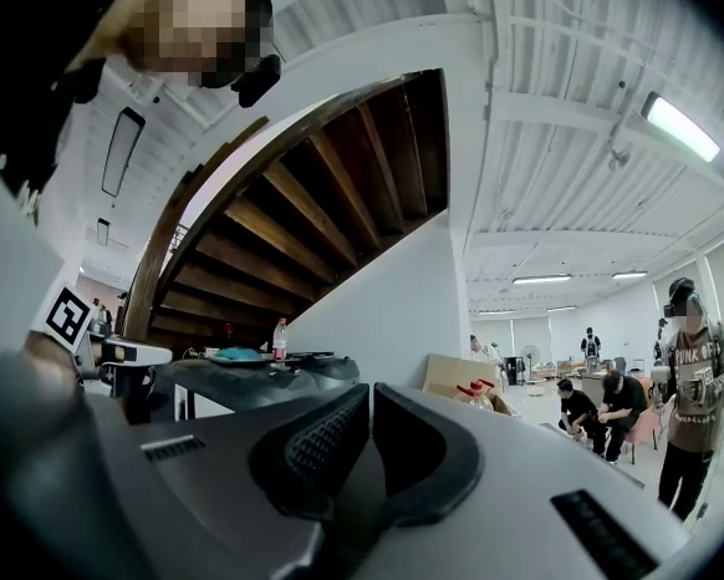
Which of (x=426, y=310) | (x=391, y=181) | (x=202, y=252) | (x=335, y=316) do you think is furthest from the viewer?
(x=335, y=316)

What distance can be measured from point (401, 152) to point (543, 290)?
490.1 centimetres

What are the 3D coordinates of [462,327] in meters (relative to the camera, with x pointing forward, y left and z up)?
(1.470, -0.862, -0.327)

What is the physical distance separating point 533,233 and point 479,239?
0.775 m

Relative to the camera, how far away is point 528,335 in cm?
423.4

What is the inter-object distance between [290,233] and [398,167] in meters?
0.886

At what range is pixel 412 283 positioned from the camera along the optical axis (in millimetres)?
1642

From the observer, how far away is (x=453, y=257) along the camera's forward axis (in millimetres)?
1604

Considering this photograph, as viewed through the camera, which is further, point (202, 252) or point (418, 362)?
point (418, 362)

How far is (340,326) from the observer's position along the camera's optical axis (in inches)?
68.55

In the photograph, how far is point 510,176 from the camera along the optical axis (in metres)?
1.230

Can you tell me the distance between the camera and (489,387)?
78.3 cm

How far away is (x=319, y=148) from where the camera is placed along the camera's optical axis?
79.0 centimetres

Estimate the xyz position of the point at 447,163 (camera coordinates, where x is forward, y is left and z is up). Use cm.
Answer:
(121.2, -64.6, 98.5)

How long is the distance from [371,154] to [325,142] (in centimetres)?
27.6

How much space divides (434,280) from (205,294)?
6.181 ft

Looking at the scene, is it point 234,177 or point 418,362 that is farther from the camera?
point 418,362

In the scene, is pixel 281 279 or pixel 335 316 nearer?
pixel 281 279

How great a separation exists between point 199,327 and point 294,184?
1.399 m

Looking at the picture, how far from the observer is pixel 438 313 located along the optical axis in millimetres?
1518

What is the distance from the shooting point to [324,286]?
1850 mm

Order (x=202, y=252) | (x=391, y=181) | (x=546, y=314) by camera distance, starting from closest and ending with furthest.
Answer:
(x=202, y=252)
(x=391, y=181)
(x=546, y=314)

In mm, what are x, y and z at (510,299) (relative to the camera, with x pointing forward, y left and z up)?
(4020, -3825, -227)
